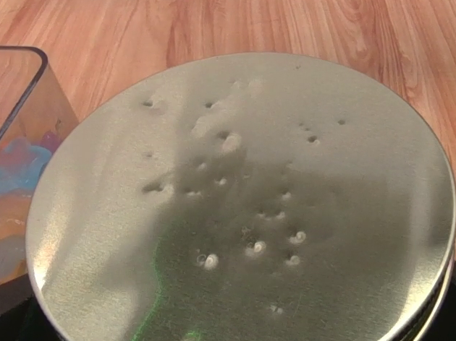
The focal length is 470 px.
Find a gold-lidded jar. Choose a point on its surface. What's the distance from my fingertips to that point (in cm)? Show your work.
Where the fingertips would meet: at (256, 245), depth ~ 14.9 cm
Gold-lidded jar: at (244, 212), depth ~ 8.6 cm
Forward = object depth - fingertip depth = 8.6 - 14.9 = -6.3 cm
Right of the fingertips ~ -0.2 cm
Down from the fingertips ~ -1.4 cm
Total distance = sqrt(forward**2 + right**2 + down**2) = sqrt((-6.3)**2 + (-0.2)**2 + (-1.4)**2) = 6.5 cm
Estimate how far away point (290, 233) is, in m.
0.083
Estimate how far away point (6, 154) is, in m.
0.127
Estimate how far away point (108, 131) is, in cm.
10.2
